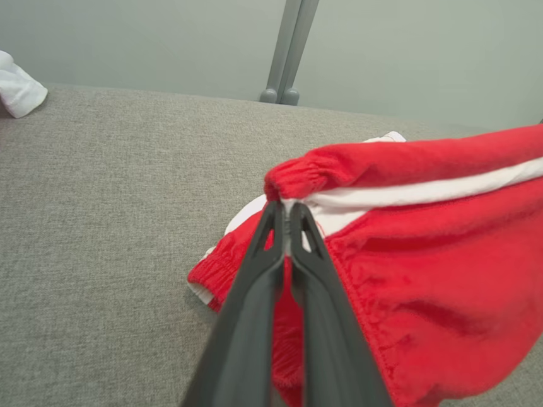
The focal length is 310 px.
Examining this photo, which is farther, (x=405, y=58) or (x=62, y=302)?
(x=405, y=58)

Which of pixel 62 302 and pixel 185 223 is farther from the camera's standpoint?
pixel 185 223

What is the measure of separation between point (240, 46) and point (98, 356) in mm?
706

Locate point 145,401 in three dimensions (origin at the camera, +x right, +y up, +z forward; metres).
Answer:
(-0.056, -0.088, 0.131)

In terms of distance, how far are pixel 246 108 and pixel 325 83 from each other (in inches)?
20.99

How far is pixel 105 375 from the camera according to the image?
0.134m

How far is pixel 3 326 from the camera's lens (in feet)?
0.453

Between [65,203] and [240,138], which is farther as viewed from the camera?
[240,138]

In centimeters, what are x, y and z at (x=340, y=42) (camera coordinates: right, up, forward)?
(17.0, 39.3, 76.2)

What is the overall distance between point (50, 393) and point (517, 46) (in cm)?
123.2

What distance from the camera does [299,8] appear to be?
0.676m

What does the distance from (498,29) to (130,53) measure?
3.110ft

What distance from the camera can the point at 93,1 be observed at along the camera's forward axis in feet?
1.918

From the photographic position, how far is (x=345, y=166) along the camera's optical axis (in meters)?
0.154

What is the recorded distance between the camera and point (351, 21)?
0.732 metres

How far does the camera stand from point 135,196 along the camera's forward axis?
0.709 ft

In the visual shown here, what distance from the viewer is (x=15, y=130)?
0.787 feet
